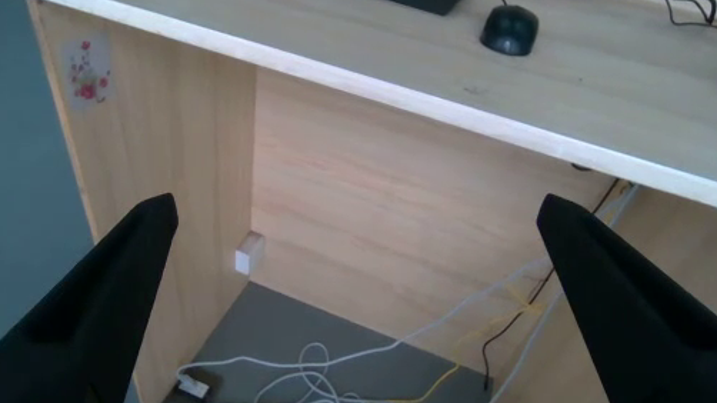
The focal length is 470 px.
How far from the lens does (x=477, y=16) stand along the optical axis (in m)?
0.526

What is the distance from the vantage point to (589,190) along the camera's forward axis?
903mm

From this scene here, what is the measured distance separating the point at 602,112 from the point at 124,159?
548 mm

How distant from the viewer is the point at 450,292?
1.163m

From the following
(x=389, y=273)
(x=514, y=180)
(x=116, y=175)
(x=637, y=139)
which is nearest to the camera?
(x=637, y=139)

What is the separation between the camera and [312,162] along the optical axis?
104.8 centimetres

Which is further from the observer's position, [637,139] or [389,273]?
[389,273]

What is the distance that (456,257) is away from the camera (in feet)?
3.593

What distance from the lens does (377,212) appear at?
107.8cm

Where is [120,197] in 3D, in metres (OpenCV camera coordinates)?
(-0.326, -0.004, 0.633)

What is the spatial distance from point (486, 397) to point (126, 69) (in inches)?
44.05

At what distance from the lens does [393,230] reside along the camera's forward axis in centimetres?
109.7

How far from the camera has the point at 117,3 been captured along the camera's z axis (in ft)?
1.191

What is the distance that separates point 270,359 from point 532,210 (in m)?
0.741

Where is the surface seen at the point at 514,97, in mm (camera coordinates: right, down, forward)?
(116, -76, 365)

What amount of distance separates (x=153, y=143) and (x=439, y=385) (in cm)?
94.3

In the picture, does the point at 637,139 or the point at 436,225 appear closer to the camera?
the point at 637,139

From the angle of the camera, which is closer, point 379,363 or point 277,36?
point 277,36

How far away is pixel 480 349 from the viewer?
4.080 ft

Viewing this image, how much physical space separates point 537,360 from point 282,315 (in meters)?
0.661

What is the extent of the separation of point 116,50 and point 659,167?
0.539 m

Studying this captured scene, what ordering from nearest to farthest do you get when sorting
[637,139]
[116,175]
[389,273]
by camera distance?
1. [637,139]
2. [116,175]
3. [389,273]

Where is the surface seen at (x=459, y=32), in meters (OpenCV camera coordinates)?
(0.096, -0.160, 0.467)
